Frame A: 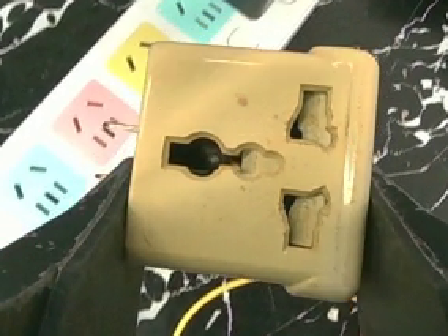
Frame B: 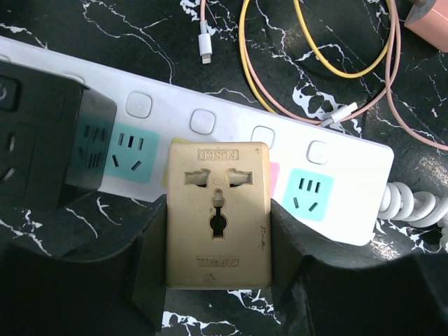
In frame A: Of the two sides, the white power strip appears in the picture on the left.
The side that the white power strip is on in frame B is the right.
